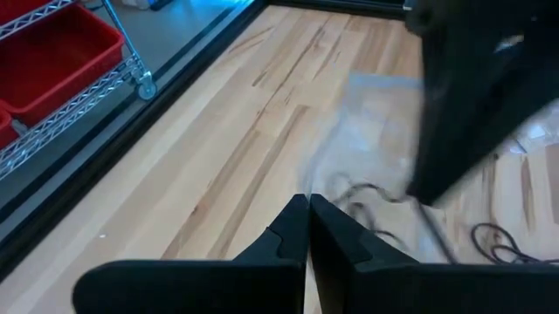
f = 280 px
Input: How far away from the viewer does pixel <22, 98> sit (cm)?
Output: Around 117.4 cm
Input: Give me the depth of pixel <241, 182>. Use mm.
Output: Around 341 mm
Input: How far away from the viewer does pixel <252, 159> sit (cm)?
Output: Around 36.2 cm
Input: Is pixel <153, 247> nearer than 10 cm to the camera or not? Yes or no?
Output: No
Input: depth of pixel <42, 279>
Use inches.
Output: Around 11.4 in
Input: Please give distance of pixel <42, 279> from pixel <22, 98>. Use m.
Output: Around 1.280 m
